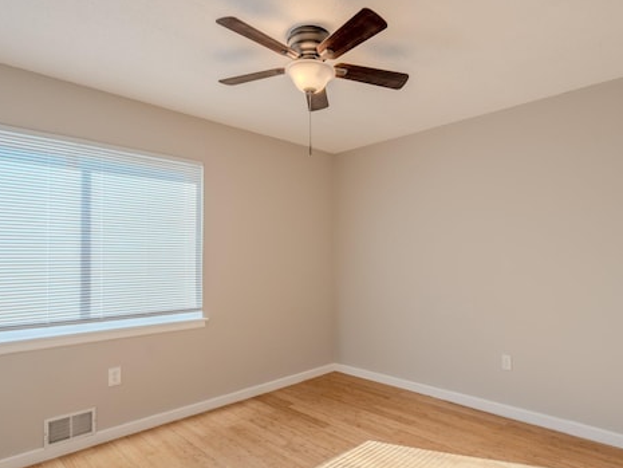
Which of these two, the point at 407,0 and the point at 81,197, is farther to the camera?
the point at 81,197

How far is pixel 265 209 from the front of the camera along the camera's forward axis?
3788 millimetres

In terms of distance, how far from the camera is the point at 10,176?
8.34ft

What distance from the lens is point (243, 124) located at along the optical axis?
352cm

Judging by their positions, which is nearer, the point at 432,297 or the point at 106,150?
the point at 106,150

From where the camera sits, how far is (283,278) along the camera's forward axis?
155 inches

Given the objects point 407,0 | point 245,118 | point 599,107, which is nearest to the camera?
point 407,0

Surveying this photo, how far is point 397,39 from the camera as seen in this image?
2.12m

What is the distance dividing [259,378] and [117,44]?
113 inches

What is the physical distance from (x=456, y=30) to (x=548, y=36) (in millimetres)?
534

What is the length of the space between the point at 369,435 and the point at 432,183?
2.25 metres

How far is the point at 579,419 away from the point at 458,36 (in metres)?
2.71

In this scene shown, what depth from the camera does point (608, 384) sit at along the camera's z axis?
8.23 ft

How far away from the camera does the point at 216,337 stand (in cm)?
337

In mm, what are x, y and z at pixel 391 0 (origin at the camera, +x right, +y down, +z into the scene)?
(376, -1072, 1811)

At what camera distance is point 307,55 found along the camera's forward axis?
6.52 ft

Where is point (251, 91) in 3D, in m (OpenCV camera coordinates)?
(-0.42, -1.01, 2.83)

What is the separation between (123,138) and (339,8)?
1.92 metres

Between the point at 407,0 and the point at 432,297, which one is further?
the point at 432,297

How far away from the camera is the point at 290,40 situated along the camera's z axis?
6.82 ft

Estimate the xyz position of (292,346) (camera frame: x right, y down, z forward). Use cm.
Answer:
(-19, 117, 397)

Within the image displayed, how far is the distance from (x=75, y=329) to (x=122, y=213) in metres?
0.87

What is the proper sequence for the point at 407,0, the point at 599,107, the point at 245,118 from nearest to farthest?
the point at 407,0 < the point at 599,107 < the point at 245,118
